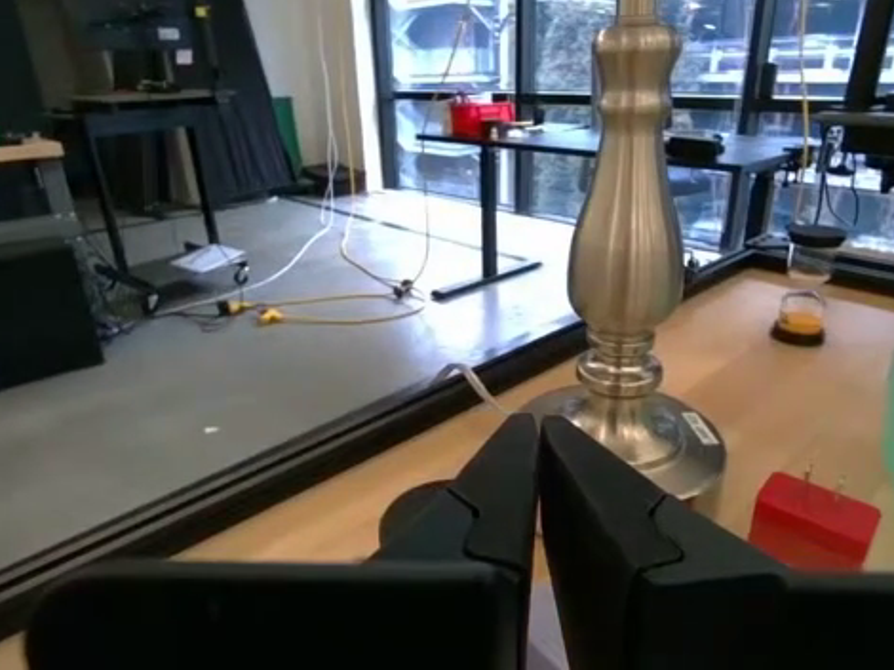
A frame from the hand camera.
Estimate the sideways and vertical offset of the red plug block at (815, 526) from the gripper's line of sight. 135 millimetres to the right, 112 millimetres down.
